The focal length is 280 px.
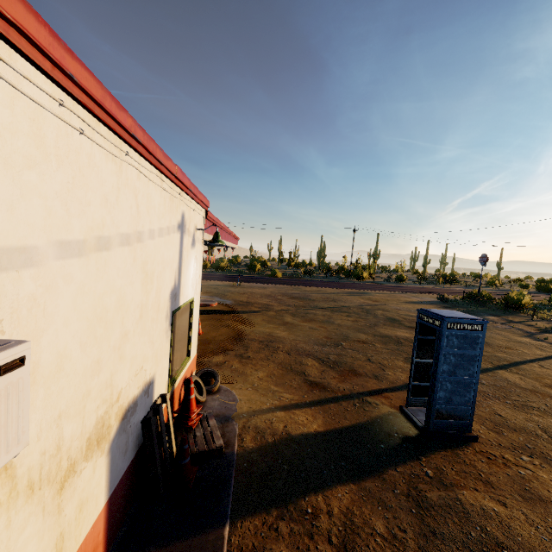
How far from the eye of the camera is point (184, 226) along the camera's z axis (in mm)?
5512

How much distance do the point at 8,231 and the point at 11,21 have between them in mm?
1129

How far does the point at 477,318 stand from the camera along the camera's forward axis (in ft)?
19.6

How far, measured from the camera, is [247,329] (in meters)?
13.5

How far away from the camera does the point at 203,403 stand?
6754 millimetres

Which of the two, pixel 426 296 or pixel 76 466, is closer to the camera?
pixel 76 466

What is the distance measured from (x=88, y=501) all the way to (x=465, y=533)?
4952 mm

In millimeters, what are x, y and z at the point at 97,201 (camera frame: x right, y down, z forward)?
(-1632, -684, 2529)

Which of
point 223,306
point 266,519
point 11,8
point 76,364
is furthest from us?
point 223,306

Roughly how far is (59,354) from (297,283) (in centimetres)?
3050

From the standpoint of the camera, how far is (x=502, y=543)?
3.84 metres

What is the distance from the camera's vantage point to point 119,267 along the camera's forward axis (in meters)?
3.03

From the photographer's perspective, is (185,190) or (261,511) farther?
(185,190)

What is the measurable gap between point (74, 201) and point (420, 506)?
614cm

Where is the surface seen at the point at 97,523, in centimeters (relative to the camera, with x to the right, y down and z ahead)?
(-193, 268, 298)

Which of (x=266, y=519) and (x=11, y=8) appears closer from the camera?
(x=11, y=8)

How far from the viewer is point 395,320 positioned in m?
17.3

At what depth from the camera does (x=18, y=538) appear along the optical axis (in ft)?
6.28

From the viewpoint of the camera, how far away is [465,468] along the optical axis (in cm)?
525

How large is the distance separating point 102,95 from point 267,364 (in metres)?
8.49

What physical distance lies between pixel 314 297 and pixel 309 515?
65.6 ft

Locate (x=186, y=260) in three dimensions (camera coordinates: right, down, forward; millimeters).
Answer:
(-1917, -343, 5926)

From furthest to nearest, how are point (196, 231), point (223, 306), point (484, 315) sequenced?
1. point (484, 315)
2. point (223, 306)
3. point (196, 231)
